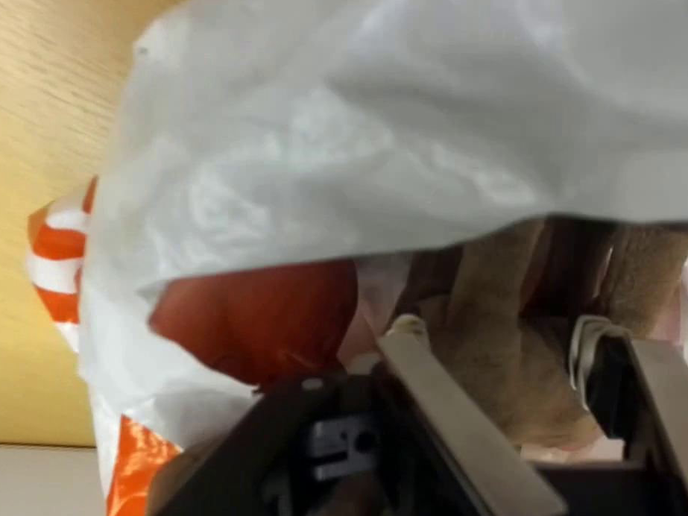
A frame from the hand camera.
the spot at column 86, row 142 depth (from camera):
27.8 cm
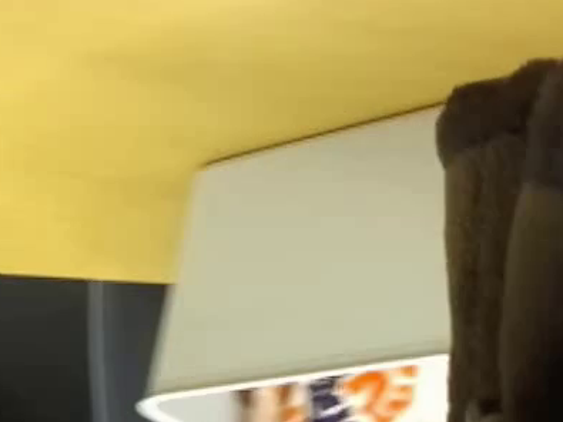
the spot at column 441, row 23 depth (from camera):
53.6 cm
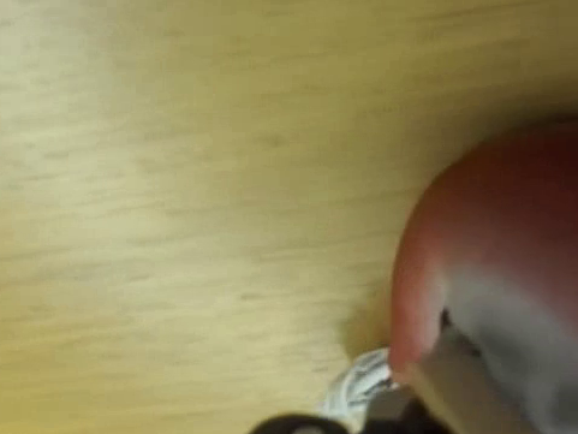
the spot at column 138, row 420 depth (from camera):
22.9 cm
